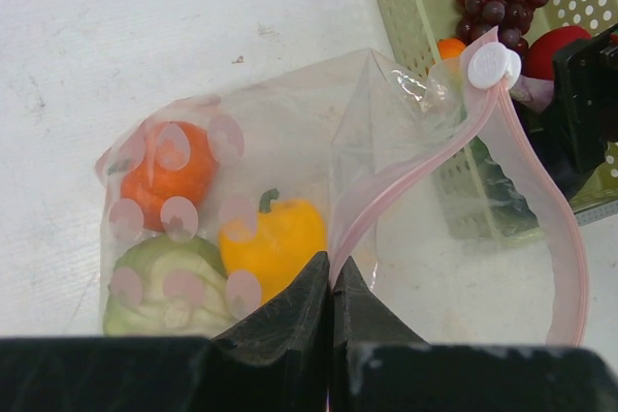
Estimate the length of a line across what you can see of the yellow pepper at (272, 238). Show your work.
True size ≈ 6.4 cm
Edge pixels: (241, 270), (311, 202)
Size in the image = √((311 − 241)² + (270 − 202)²) = 98 px
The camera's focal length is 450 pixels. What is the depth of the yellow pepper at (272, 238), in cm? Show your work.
Distance = focal length × true size ÷ size in the image = 450 × 6.4 ÷ 98 = 29.4 cm
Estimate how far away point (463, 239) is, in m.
0.43
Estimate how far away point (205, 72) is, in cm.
38.9
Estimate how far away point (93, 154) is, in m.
0.36
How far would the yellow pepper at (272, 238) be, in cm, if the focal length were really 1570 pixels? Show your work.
Distance = focal length × true size ÷ size in the image = 1570 × 6.4 ÷ 98 = 102.5 cm
